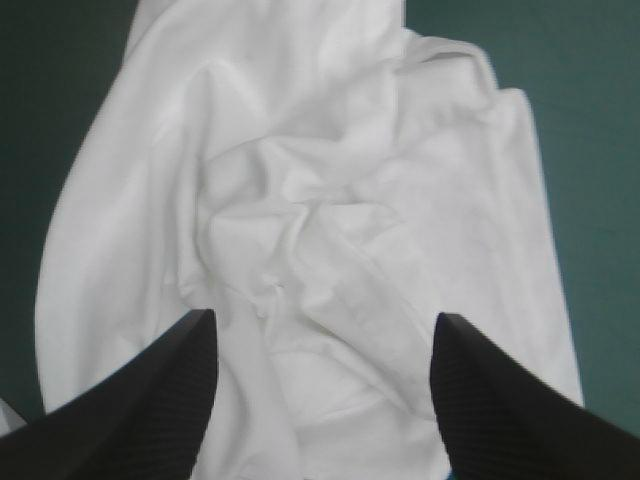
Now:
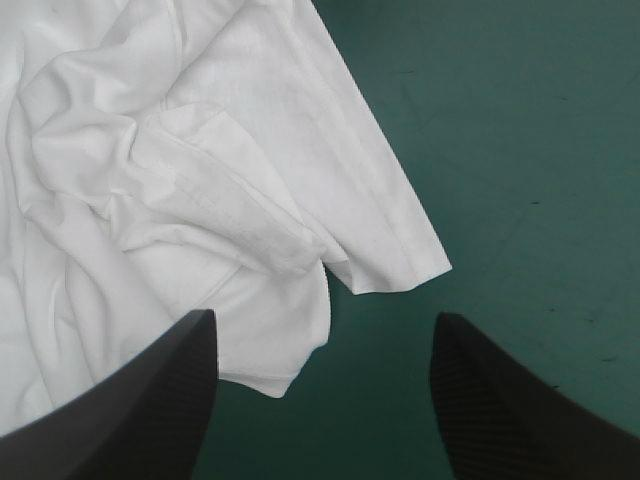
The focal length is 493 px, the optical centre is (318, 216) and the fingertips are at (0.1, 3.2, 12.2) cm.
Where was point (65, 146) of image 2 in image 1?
[240, 232]
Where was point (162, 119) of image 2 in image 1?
[335, 213]
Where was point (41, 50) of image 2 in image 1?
[230, 107]
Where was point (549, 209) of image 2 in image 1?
out of view
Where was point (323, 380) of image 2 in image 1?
out of view
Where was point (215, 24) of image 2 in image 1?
[427, 132]
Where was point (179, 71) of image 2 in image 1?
[370, 170]
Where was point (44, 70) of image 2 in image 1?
[243, 147]
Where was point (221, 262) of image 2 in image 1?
[355, 380]
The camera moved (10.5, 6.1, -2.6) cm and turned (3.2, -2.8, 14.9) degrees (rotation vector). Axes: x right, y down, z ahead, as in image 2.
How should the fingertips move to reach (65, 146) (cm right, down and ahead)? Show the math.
In image 1: (240, 232)
Lens distortion: small
Corrected for the turn = (240, 232) rotated by (-3.2, 2.8, -14.9) degrees = (274, 276)
Parallax in x = 274 - 65 = 209 px
Pixels from centre = 274 - 318 = -44 px
Depth = (focal length * move right - pixels from centre * move ahead) / parallax = (493 * 10.5 - (-44) * (-2.6)) / 209 = (5176.5 - 114.4) / 209 = 5062.1 / 209 = 24.2 cm
Right of the camera ≈ -12.2 cm
Down from the camera ≈ -3.4 cm
From the fingertips = (right, down, depth) - fingertips = (-12.2, -3.4, 24.2) - (0.1, 3.2, 12.2) = (-12.3, -6.6, 12.0) cm
Between the fingers? no
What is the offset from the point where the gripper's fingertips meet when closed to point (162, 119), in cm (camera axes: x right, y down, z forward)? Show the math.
In image 1: (335, 213)
Lens distortion: small
Corrected for the turn = (335, 213) rotated by (-3.2, 2.8, -14.9) degrees = (361, 233)
Parallax in x = 361 - 162 = 199 px
Pixels from centre = 361 - 318 = 43 px
Depth = (focal length * move right - pixels from centre * move ahead) / parallax = (493 * 10.5 - 43 * (-2.6)) / 199 = (5176.5 - (-111.8)) / 199 = 5288.3 / 199 = 26.6 cm
Right of the camera = (x - centre x) * depth / focal length = (162 - 318) * 26.6 / 493 = -8.4 cm
Down from the camera = (y - centre y) * depth / focal length = (119 - 216) * 26.6 / 493 = -5.2 cm
From the fingertips = (right, down, depth) - fingertips = (-8.4, -5.2, 26.6) - (0.1, 3.2, 12.2) = (-8.5, -8.4, 14.4) cm
Between the fingers? no
